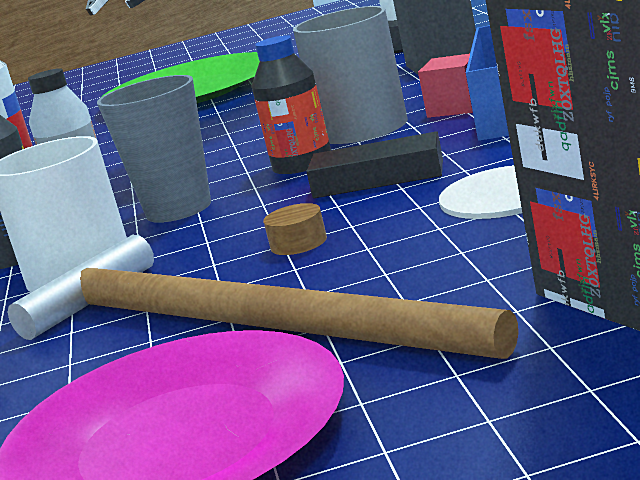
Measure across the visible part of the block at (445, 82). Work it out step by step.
Real size ≈ 5.3 cm
Opposite edges: (443, 57), (449, 114)
Size in pixels = √((449 - 443)² + (114 - 57)²) = 57 px
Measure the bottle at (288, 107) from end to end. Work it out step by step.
Real size ≈ 11.2 cm
Opposite edges: (271, 38), (304, 170)
Size in pixels = √((304 - 271)² + (170 - 38)²) = 136 px
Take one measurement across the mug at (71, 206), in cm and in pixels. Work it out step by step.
Real size ≈ 7.8 cm
Opposite edges: (6, 226), (113, 194)
Size in pixels = √((113 - 6)² + (226 - 194)²) = 112 px
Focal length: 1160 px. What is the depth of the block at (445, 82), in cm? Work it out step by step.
Distance = focal length × real size / size in pixels = 1160 × 5.3 / 57 = 107.9 cm
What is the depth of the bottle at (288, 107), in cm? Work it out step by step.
Distance = focal length × real size / size in pixels = 1160 × 11.2 / 136 = 95.5 cm
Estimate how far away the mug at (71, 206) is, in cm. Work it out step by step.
Distance = focal length × real size / size in pixels = 1160 × 7.8 / 112 = 80.8 cm
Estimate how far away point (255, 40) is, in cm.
158.3
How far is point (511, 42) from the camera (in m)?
0.583
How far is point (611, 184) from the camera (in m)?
0.558
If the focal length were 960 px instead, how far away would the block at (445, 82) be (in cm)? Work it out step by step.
Distance = focal length × real size / size in pixels = 960 × 5.3 / 57 = 89.3 cm
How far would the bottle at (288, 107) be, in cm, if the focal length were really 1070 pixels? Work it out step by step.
Distance = focal length × real size / size in pixels = 1070 × 11.2 / 136 = 88.1 cm
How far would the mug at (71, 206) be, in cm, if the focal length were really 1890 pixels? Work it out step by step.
Distance = focal length × real size / size in pixels = 1890 × 7.8 / 112 = 131.6 cm
